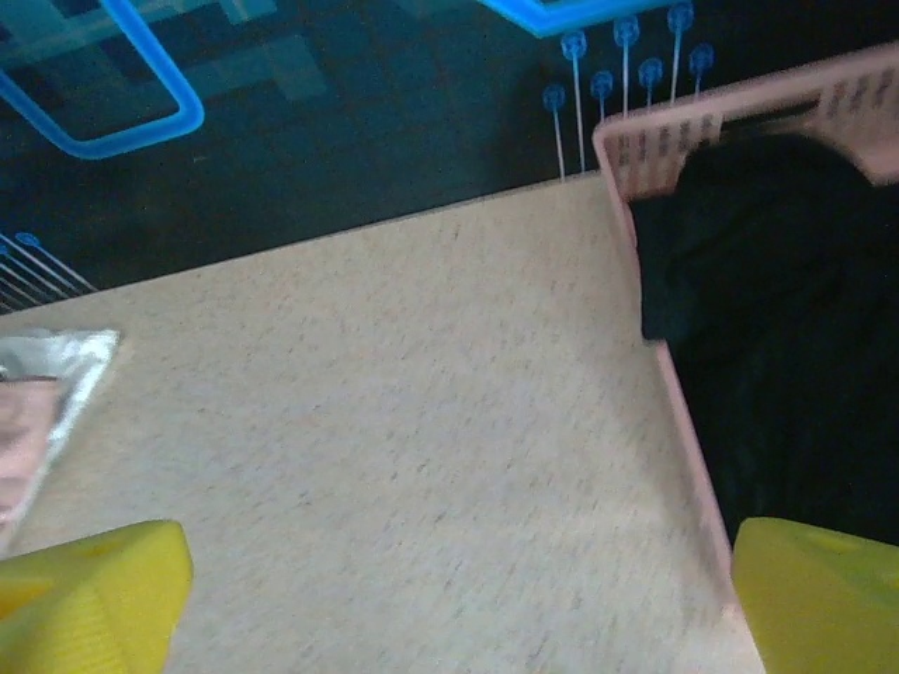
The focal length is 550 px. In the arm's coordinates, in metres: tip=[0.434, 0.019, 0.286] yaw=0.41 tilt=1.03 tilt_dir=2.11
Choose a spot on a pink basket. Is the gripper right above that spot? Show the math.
Pink basket: at (660, 141)
Where the gripper would land: (565, 644)
Offset right in the picture ≈ 0.115 m
Offset up in the picture ≈ 0.336 m
Picture right, in the arm's axes = (cos(yaw), sin(yaw)) = (cos(0.41), sin(0.41)) = (0.917, 0.399)
Picture up, in the arm's axes = (-sin(yaw), cos(yaw)) = (-0.399, 0.917)
Move = offset right · picture right + offset up · picture up = 0.115 · (0.917, 0.399) + 0.336 · (-0.399, 0.917) = (-0.029, 0.354) m
Goal = tip + move = (0.434, 0.019) + (-0.029, 0.354) = (0.405, 0.373) m
Distance to move = √((-0.029)² + 0.354²) = 0.355 m
Lined up (within 0.02 m)? 0.355 ≥ 0.02, so no
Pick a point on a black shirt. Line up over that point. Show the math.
Black shirt: at (771, 309)
Where the gripper would land: (565, 644)
Offset right in the picture ≈ 0.143 m
Offset up in the picture ≈ 0.166 m
Picture right, in the arm's axes = (cos(yaw), sin(yaw)) = (cos(0.41), sin(0.41)) = (0.917, 0.399)
Picture up, in the arm's axes = (-sin(yaw), cos(yaw)) = (-0.399, 0.917)
Move = offset right · picture right + offset up · picture up = 0.143 · (0.917, 0.399) + 0.166 · (-0.399, 0.917) = (0.065, 0.209) m
Goal = tip + move = (0.434, 0.019) + (0.065, 0.209) = (0.499, 0.228) m
Distance to move = √(0.065² + 0.209²) = 0.219 m
Lined up before moving (within 0.02 m)? 0.219 ≥ 0.02, so no
